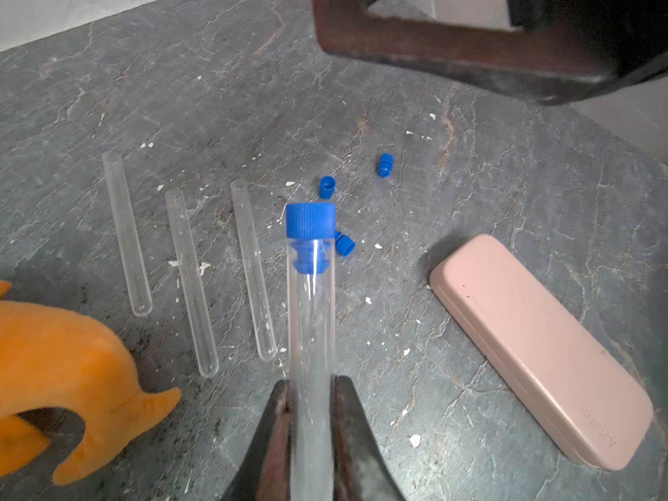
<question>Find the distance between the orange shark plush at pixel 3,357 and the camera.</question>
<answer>It's 15 cm away.</answer>
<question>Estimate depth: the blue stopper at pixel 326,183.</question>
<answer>Roughly 27 cm.</answer>
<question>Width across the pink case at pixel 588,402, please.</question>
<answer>Best guess: 7 cm.</answer>
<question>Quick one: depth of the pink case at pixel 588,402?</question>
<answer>About 20 cm.</answer>
